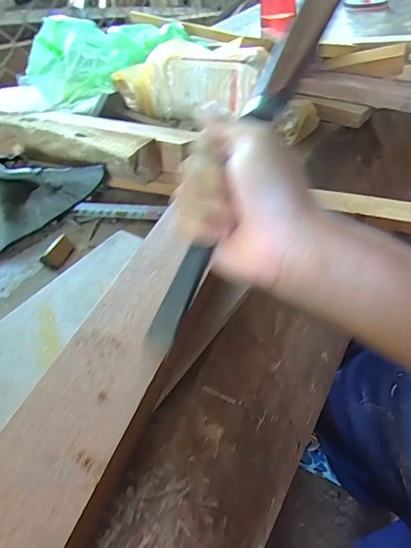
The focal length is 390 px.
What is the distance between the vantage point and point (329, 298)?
240 millimetres

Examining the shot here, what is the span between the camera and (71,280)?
0.331 meters

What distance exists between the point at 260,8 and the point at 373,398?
3.227 ft

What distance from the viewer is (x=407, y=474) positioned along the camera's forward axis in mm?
382

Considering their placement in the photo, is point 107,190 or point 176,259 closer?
point 176,259

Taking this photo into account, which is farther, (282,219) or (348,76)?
(348,76)

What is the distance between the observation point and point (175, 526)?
0.759 feet

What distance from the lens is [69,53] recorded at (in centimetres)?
68.7

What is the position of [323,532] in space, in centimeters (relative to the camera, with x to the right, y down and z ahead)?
(24.2, 53.1, 79.4)

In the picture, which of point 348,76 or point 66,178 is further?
point 348,76

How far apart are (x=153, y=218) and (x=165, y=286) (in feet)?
0.552

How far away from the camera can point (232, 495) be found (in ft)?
0.885

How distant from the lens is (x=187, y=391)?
10.67 inches

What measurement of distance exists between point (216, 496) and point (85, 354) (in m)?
0.128

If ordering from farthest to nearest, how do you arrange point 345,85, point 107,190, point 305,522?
point 305,522 > point 345,85 > point 107,190

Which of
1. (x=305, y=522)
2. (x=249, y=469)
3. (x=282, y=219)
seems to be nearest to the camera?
(x=282, y=219)

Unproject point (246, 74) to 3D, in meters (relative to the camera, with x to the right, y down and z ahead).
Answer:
(0.054, -0.262, 0.507)

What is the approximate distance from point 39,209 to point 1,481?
0.322 metres

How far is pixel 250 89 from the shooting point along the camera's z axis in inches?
20.36

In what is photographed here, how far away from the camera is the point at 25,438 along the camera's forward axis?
20.9 cm

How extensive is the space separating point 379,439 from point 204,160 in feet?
1.202

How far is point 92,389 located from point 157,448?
0.195 ft

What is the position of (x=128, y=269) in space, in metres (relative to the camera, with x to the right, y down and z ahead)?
(-0.059, -0.003, 0.299)
